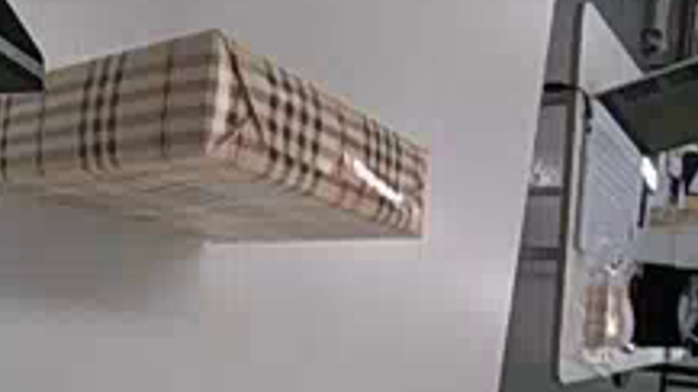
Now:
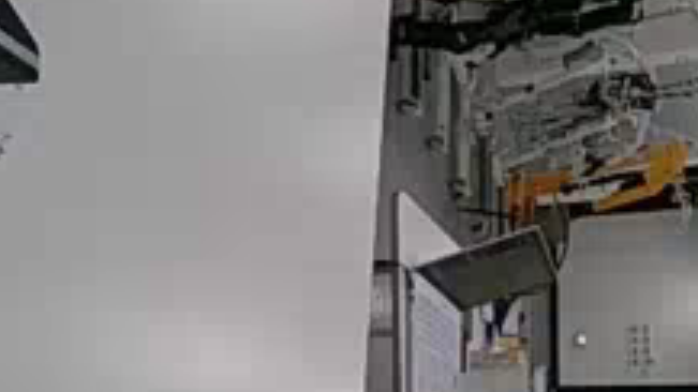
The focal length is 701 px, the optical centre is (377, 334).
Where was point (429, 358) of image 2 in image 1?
[603, 202]
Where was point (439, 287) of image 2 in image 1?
[621, 123]
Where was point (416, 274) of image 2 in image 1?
[596, 103]
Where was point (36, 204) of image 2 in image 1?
out of view
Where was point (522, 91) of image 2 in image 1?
out of view
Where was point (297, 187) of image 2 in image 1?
out of view
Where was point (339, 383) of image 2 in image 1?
[497, 179]
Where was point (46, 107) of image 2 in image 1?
out of view
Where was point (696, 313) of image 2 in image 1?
out of view
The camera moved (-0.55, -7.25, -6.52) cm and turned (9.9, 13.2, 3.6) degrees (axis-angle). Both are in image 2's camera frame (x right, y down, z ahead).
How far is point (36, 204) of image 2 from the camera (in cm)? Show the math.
In image 1: out of view, so can't triangulate
Estimated depth ≈ 31.4 cm
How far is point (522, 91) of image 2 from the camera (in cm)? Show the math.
In image 1: out of view, so can't triangulate
Estimated depth ≈ 515.6 cm
